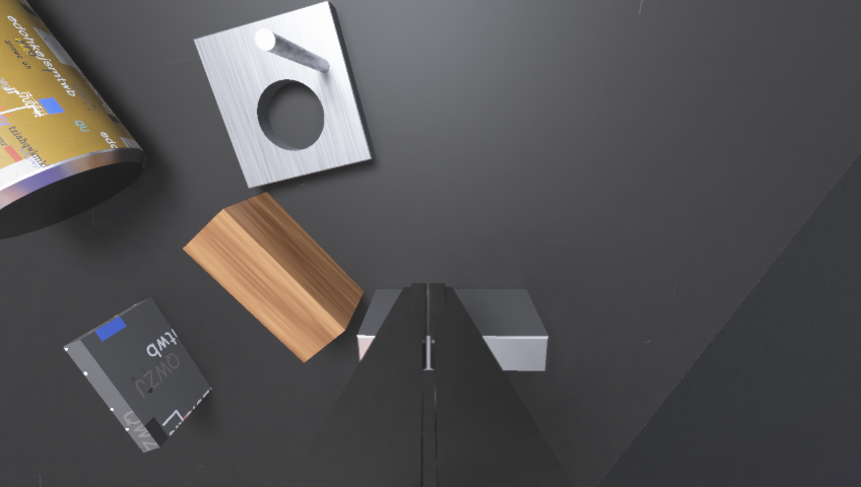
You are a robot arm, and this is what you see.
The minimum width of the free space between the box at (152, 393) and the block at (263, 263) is 7 centimetres.
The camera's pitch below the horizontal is 73 degrees.
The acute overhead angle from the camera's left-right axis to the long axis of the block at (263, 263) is 49 degrees.
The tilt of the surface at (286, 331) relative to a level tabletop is 0 degrees.
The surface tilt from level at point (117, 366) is 90 degrees.
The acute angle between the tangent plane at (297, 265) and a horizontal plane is 90 degrees.
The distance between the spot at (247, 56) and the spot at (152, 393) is 18 centimetres.
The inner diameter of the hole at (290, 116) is 3 centimetres.
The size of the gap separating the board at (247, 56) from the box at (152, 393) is 10 centimetres.
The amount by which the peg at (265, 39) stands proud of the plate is 6 centimetres.
